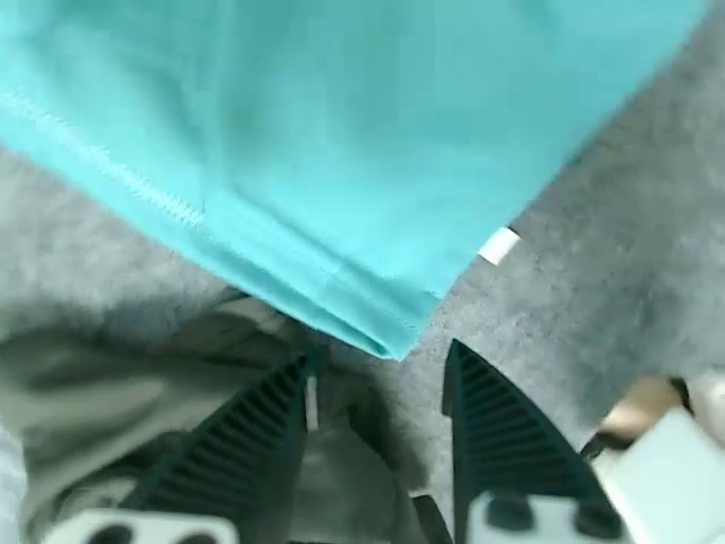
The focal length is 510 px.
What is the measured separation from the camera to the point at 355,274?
19.8 cm

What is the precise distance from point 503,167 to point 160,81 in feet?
0.395

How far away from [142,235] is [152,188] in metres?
0.020

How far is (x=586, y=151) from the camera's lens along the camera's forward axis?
7.19 inches

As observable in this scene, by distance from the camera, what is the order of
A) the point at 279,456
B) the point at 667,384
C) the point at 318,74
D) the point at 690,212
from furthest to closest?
1. the point at 667,384
2. the point at 690,212
3. the point at 318,74
4. the point at 279,456

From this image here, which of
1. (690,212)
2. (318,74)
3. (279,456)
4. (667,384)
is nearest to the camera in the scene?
(279,456)

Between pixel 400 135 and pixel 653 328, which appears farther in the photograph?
pixel 653 328

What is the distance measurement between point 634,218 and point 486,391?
123 millimetres

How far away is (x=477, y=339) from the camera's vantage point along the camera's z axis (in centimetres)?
21.5

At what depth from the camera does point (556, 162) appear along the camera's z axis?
0.184m

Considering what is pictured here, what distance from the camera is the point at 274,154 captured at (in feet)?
0.583

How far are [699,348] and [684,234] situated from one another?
2.20 inches

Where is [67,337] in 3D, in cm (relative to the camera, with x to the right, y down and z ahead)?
(-11.1, 2.4, 19.4)

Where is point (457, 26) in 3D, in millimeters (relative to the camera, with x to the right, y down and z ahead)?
(31, -79, 164)

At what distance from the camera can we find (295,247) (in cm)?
19.3

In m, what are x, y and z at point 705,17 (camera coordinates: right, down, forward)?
(0.112, -0.083, 0.164)

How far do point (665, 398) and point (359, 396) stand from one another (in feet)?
0.442

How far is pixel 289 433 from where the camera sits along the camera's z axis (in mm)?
104

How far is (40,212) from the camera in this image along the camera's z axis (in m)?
0.186

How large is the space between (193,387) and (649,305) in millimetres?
182

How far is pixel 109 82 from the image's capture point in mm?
166

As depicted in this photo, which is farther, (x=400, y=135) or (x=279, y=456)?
(x=400, y=135)

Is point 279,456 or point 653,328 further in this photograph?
point 653,328
